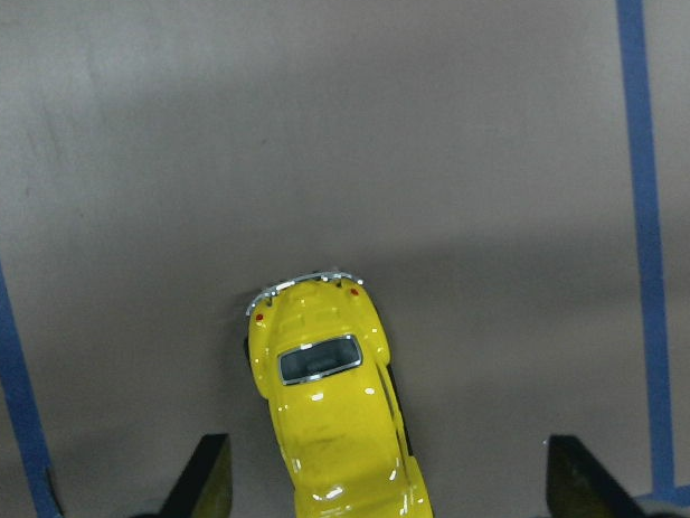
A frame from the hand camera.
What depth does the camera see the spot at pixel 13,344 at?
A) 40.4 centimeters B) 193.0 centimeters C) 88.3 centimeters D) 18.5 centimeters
D
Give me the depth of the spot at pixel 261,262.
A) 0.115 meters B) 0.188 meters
B
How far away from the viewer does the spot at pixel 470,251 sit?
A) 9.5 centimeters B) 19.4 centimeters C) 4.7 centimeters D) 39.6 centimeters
B
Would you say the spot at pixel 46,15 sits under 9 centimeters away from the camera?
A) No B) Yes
A
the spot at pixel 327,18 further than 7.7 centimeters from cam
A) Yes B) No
A
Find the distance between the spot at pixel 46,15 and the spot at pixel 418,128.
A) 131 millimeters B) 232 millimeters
A
